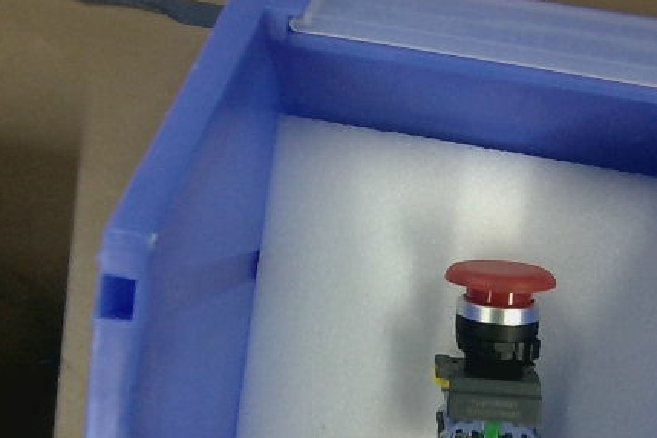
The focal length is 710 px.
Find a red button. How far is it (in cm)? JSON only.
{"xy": [496, 284], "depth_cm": 24.0}
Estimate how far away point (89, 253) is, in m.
0.311
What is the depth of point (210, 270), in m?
0.218
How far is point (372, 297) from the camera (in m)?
0.276
